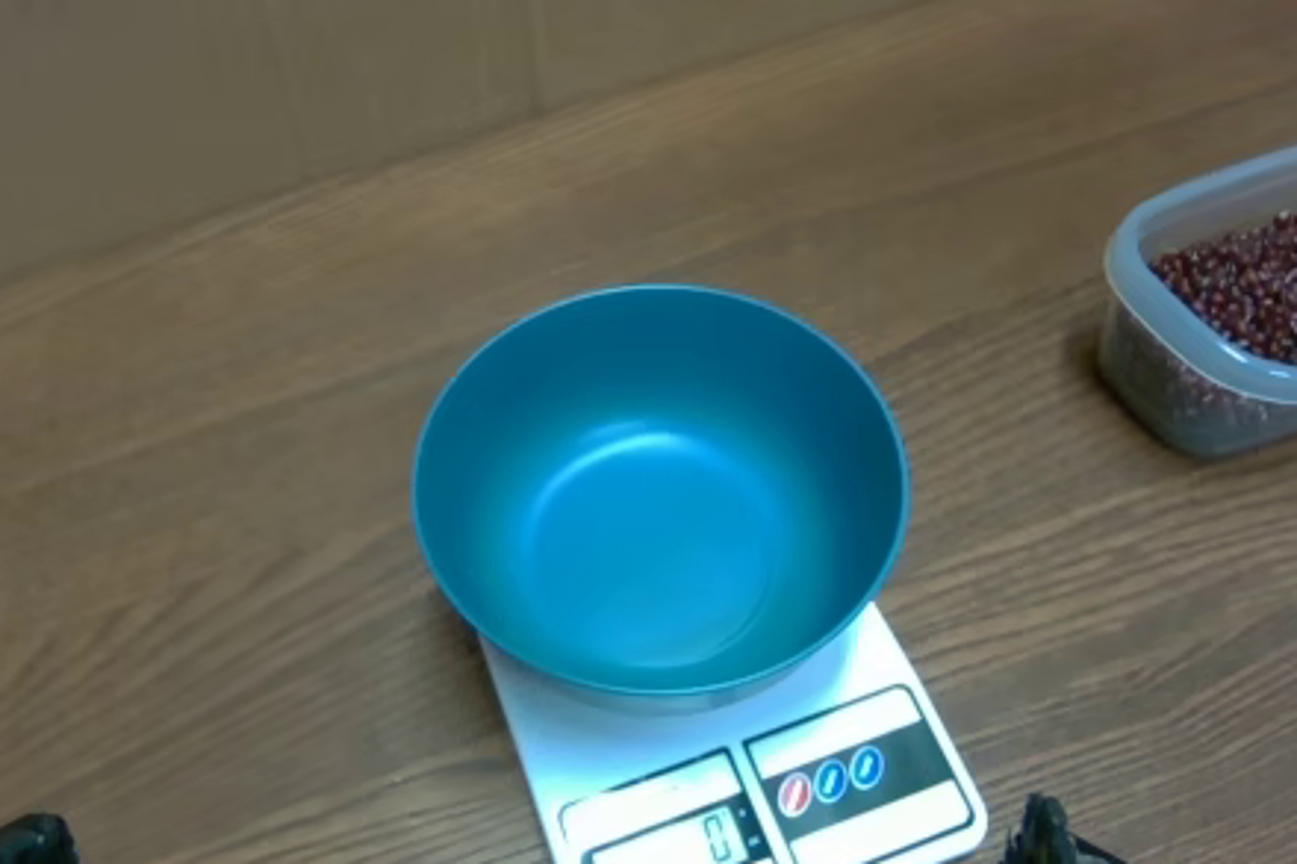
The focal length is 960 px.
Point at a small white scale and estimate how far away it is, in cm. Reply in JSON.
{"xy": [744, 809], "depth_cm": 34.8}
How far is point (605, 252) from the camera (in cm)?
53.2
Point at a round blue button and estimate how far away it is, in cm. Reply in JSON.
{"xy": [868, 762], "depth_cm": 35.3}
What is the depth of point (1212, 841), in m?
0.347
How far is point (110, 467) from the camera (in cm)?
47.9
